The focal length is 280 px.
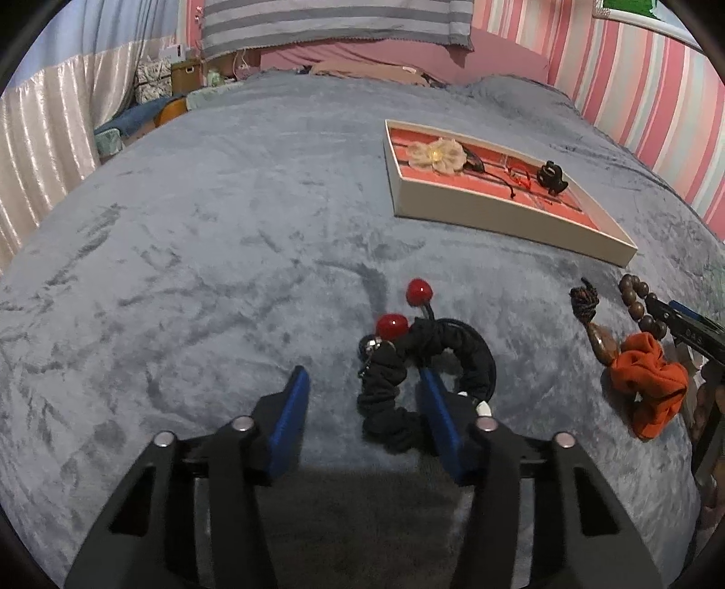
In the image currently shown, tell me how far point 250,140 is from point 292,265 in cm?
29.8

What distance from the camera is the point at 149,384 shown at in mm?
109

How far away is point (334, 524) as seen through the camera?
8.5 centimetres

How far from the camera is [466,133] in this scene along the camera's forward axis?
49.8 cm

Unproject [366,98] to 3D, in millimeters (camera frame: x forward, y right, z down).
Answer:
(660, 9, -575)

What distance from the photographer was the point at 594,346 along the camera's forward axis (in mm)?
154

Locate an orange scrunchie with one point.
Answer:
(647,385)

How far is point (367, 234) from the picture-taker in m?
0.20

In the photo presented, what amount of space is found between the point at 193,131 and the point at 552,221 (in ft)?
1.95

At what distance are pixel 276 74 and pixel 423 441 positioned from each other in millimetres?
1677

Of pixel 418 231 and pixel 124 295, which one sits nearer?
pixel 124 295

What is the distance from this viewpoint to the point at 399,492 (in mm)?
97

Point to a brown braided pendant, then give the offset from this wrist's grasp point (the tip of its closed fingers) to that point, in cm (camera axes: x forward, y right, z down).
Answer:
(588, 317), offset (3.5, 17.6, -1.9)

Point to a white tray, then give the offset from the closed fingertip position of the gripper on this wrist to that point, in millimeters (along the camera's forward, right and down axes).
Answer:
(512, 225), offset (92, 136, -100)

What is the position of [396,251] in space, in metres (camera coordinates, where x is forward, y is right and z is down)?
(0.196, 0.023, -0.033)

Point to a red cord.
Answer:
[515,174]

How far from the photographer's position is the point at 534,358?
0.476 feet

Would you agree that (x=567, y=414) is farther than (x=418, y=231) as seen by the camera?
No

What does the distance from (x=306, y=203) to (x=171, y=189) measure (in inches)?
6.51

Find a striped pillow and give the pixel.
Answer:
(334, 23)

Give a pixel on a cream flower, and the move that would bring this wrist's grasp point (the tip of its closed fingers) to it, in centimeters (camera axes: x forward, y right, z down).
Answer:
[437,153], offset (17.1, 9.1, -21.1)

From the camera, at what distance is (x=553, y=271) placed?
0.675 feet

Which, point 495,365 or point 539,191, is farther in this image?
point 539,191
